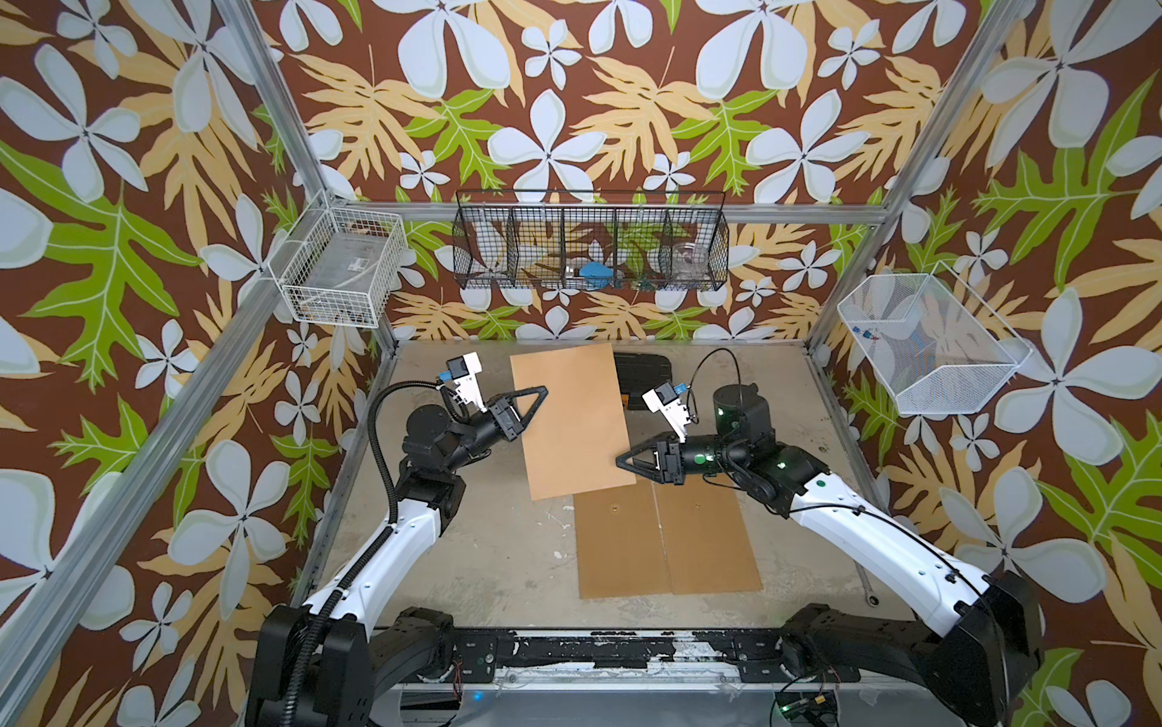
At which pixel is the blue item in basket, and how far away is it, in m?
(600, 275), 0.954 m
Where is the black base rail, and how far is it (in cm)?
(497, 656), 76.1 cm
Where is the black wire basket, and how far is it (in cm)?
(512, 239), 98.6 cm
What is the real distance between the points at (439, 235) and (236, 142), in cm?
38.1
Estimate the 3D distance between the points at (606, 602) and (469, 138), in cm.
91.4
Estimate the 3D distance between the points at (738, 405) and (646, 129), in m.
0.574
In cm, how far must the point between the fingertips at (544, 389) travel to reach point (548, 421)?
5.2
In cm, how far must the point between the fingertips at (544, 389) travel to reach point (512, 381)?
5.4
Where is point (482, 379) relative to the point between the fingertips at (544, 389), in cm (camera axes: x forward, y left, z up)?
-4.4, 9.3, 1.6
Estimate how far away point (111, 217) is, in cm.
52.2
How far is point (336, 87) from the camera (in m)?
0.786
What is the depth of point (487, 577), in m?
0.847
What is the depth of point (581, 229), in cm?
97.1
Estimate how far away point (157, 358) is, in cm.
57.2
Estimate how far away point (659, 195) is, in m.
0.936
